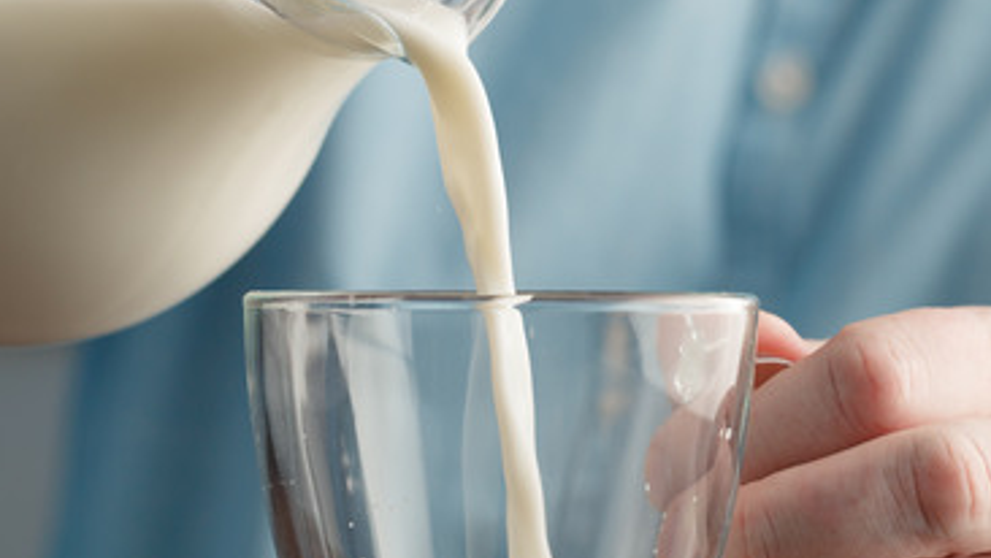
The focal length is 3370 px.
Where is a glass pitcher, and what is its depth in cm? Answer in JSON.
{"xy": [109, 9], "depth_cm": 60.4}
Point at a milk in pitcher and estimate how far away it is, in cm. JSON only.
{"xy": [25, 142], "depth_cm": 60.9}
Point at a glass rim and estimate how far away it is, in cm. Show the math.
Location: (483, 299)
Edges: (245, 299), (754, 299)
Size in pixels = 754 − 245 = 509 px
Real size ≈ 8.4 cm
Depth = focal length × real size ÷ size in pixels = 3370 × 8.4 ÷ 509 = 55.6 cm
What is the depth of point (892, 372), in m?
0.59
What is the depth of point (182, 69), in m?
0.60
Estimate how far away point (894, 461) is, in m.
0.58
